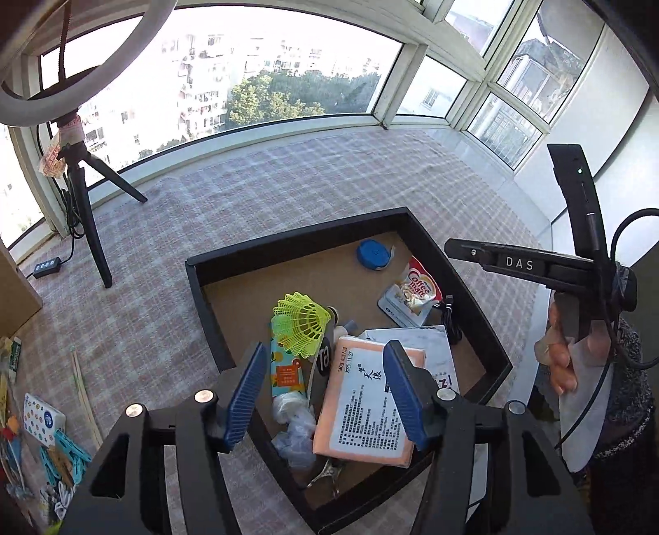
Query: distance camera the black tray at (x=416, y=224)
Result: Maybe 39.3 centimetres.
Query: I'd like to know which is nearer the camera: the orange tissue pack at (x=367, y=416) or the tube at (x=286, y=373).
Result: That's the orange tissue pack.
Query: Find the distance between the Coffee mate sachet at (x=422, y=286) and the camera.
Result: Its depth is about 33.5 centimetres.
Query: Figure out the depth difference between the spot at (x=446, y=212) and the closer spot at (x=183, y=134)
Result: Something like 16.5 centimetres.
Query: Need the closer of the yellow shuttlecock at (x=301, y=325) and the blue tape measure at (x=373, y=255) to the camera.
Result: Pretty sure it's the yellow shuttlecock.
